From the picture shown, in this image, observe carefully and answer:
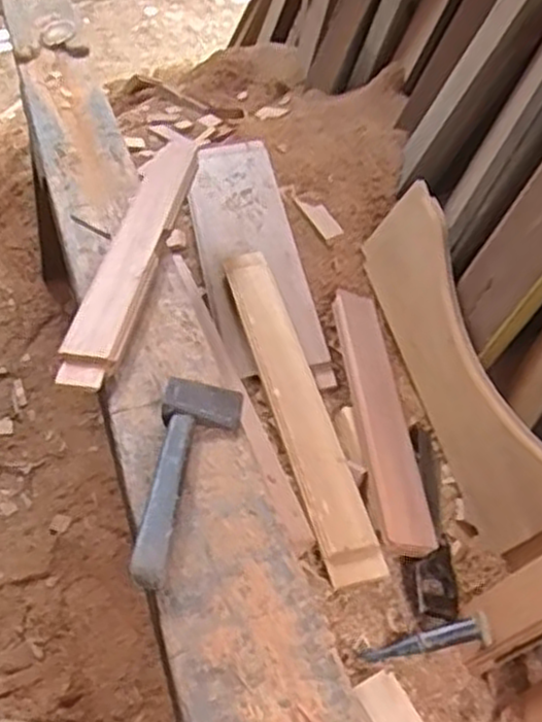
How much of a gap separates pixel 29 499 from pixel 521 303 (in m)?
1.15

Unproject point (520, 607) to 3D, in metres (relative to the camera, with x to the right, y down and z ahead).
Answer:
(0.345, 0.341, 1.099)

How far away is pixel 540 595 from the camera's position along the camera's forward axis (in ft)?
3.52

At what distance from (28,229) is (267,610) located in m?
1.82

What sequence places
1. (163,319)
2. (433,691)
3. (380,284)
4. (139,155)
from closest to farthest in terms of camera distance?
(433,691), (163,319), (380,284), (139,155)

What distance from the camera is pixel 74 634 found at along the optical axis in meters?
1.53

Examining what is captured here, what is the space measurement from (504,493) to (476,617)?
245 mm

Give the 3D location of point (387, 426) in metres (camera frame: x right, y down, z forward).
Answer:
(0.208, 0.118, 1.419)

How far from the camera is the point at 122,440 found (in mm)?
1071

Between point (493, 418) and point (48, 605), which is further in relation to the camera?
point (48, 605)

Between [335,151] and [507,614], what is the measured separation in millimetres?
1087

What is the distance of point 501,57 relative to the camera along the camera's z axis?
4.614ft

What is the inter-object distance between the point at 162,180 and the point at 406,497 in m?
0.74

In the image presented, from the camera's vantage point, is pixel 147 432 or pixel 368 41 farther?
pixel 368 41

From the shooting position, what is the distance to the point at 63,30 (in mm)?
2058

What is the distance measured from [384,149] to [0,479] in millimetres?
1148

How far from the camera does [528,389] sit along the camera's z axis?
1.34 m

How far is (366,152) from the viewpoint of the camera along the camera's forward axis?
5.738ft

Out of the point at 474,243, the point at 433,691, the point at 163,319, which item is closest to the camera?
the point at 433,691

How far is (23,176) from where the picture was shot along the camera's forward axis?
8.255 feet

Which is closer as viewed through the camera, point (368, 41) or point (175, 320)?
point (175, 320)

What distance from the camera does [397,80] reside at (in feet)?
6.45

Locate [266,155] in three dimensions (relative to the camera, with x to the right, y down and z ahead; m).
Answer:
(-0.012, -0.482, 1.868)
